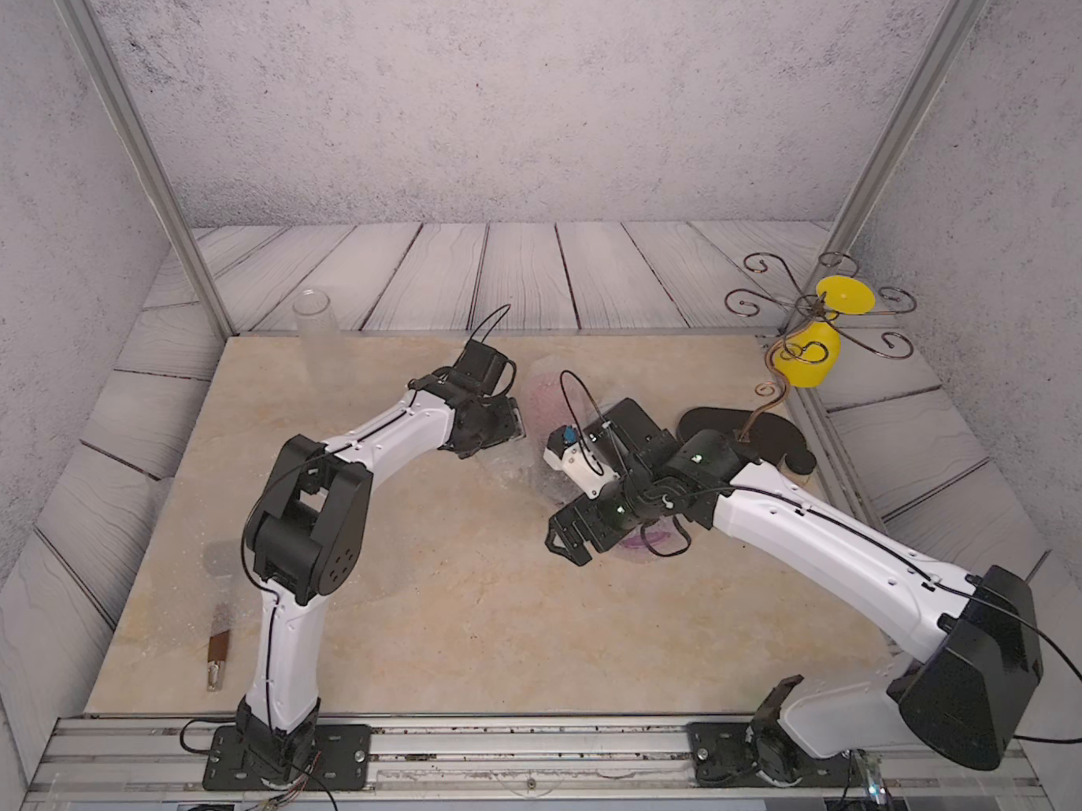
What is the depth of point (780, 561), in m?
0.515
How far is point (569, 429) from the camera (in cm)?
71.3
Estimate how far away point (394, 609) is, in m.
0.877
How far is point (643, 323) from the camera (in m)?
1.266
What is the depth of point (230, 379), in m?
1.169
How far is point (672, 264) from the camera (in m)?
1.151
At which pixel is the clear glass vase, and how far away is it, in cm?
(318, 329), 102.4 cm
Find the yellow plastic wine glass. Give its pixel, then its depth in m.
(805, 360), 0.747 m
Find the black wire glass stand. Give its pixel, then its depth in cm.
(809, 325), 84.2 cm
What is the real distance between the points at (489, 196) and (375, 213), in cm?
20.8
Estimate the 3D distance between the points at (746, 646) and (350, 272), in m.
0.918
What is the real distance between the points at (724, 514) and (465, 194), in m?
0.718
